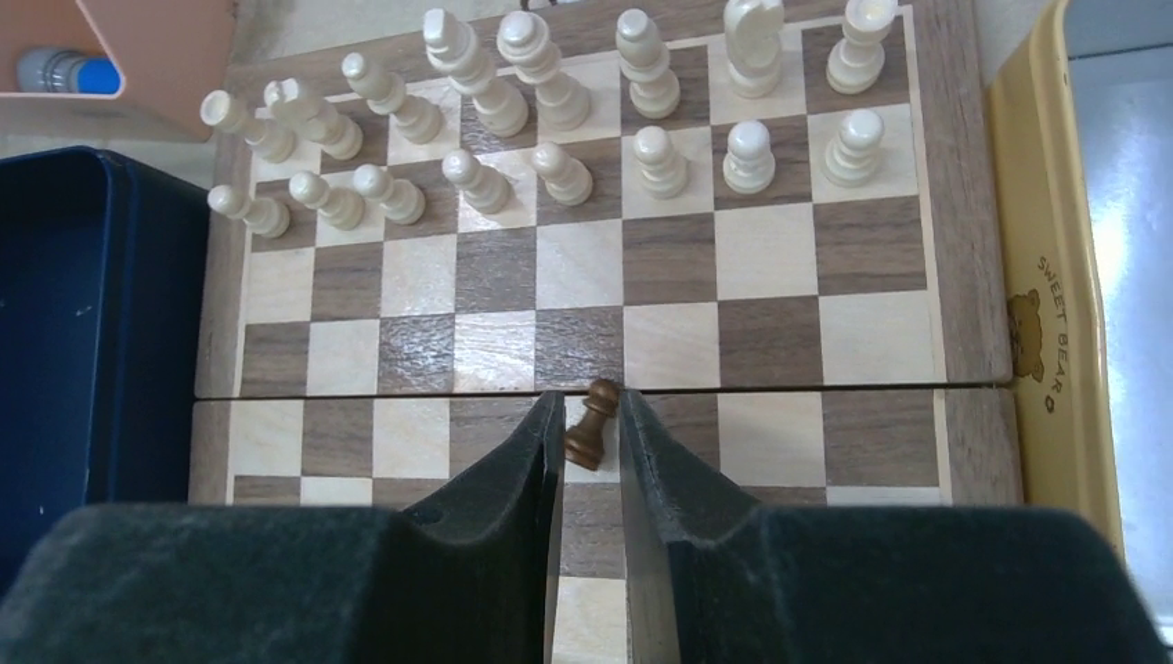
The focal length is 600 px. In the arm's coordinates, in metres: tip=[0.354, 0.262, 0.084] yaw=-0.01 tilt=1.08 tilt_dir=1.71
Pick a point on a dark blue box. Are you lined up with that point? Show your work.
Dark blue box: at (132, 287)
Going straight down, the gripper lands at: (632, 412)
Gap right in the image ≈ -0.181 m
Gap up in the image ≈ 0.047 m
Image right, in the arm's axes = (cos(yaw), sin(yaw)) = (cos(-0.01), sin(-0.01)) = (1.000, -0.010)
Image up, in the arm's axes = (-sin(yaw), cos(yaw)) = (0.010, 1.000)
Move = gap right · image right + gap up · image up = -0.181 · (1.000, -0.010) + 0.047 · (0.010, 1.000) = (-0.181, 0.049) m
Target = tip + move = (0.354, 0.262) + (-0.181, 0.049) = (0.173, 0.311) m
Length of the move = √((-0.181)² + 0.049²) = 0.188 m
Lined up (within 0.02 m)? 0.188 ≥ 0.02, so no
